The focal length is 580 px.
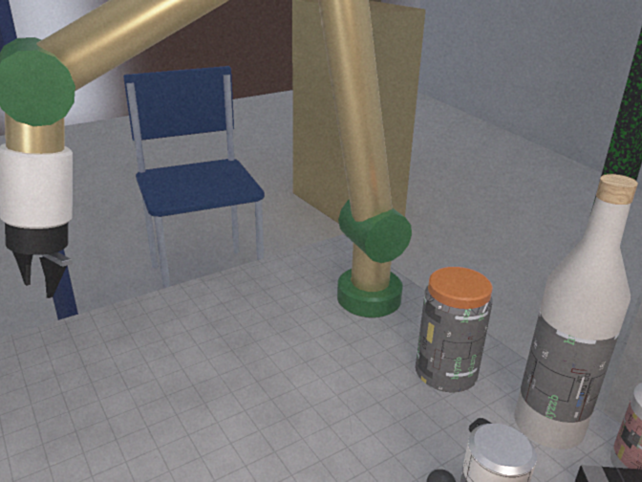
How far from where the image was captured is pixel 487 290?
2.187ft

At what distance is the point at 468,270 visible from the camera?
704mm

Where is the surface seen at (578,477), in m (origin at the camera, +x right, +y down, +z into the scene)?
(0.255, 0.235, 0.588)

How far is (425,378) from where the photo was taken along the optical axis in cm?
72.1

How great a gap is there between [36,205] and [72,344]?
265mm

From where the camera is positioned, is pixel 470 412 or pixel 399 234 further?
pixel 399 234

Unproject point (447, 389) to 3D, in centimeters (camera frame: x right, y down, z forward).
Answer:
(15.3, 18.0, 71.0)

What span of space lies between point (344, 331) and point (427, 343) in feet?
0.505

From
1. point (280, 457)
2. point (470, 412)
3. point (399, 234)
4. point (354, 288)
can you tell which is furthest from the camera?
point (354, 288)

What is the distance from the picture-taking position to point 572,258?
0.574 m

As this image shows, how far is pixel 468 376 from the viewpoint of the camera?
705 mm

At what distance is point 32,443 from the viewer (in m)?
0.627

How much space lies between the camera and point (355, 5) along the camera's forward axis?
640 mm

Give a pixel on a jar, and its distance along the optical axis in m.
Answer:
[453,328], 0.667 m

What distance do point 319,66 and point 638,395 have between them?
2399 millimetres

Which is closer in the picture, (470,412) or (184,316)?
(470,412)

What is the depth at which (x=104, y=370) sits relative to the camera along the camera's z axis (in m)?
0.734

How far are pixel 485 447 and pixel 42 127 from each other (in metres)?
0.513
